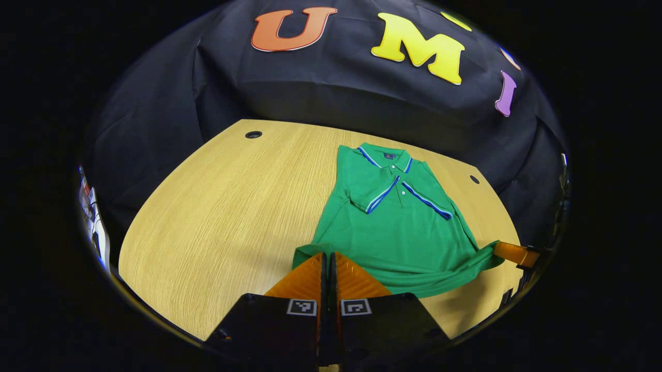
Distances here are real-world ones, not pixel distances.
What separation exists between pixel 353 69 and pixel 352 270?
56.6 centimetres

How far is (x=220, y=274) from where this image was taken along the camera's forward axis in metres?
0.158

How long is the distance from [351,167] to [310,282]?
0.309m

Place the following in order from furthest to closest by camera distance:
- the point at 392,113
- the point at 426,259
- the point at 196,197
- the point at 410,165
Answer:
the point at 392,113 > the point at 410,165 > the point at 196,197 > the point at 426,259

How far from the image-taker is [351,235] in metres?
0.242

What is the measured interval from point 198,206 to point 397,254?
0.351 m

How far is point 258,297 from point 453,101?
2.340 ft

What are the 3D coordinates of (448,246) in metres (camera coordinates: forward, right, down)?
(0.232, 0.220, 0.123)

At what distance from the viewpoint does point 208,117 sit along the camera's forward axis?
50.6 centimetres

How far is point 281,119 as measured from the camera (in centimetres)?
54.5

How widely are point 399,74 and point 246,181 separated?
555mm

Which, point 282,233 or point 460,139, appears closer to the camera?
point 282,233

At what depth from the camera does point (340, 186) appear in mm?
309

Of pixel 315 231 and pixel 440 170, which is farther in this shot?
pixel 440 170

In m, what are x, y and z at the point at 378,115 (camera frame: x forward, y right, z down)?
(0.492, 0.164, -0.281)

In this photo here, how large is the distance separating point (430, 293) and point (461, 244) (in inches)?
5.72

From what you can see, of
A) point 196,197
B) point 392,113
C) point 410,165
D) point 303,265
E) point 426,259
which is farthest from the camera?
point 392,113

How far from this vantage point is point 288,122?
0.544 metres

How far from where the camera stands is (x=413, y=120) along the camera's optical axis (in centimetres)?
48.0

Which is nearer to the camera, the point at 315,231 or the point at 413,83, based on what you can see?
the point at 315,231

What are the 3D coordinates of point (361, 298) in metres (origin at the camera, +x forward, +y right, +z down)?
(0.070, 0.017, 0.069)

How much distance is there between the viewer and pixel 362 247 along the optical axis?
0.227 metres

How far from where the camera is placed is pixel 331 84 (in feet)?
1.412
